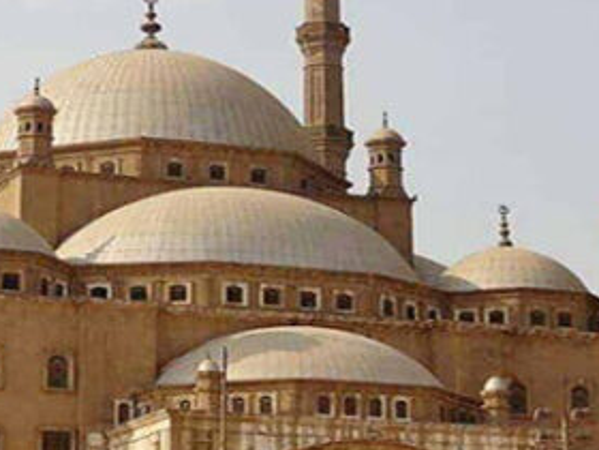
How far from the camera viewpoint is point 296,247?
55321 millimetres

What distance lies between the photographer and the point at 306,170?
206ft

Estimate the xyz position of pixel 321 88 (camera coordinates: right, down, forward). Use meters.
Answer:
(0.67, -4.07, 65.72)

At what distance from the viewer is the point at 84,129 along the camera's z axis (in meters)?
61.0

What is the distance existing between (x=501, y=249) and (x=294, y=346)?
1186 centimetres

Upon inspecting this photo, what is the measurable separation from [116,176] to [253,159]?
4.33 metres

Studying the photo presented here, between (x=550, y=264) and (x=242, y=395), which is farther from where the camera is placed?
(x=550, y=264)

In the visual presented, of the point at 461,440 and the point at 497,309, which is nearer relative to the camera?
the point at 461,440

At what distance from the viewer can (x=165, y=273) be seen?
5394 centimetres

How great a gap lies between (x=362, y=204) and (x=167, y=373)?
42.2ft

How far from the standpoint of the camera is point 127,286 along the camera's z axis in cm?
5402

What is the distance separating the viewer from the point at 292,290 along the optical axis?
179 feet

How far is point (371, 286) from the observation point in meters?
55.7

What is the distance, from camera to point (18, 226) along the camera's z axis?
5400cm

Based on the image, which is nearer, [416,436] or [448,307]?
[416,436]

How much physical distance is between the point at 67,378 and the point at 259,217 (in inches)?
295

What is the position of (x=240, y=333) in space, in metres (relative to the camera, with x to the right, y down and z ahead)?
(-1.42, 2.60, 52.67)

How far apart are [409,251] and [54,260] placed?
41.3 ft

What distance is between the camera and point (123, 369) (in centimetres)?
5138

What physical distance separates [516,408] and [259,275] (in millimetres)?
7319

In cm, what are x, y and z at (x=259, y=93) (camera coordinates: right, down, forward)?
(-116, -386, 6419)
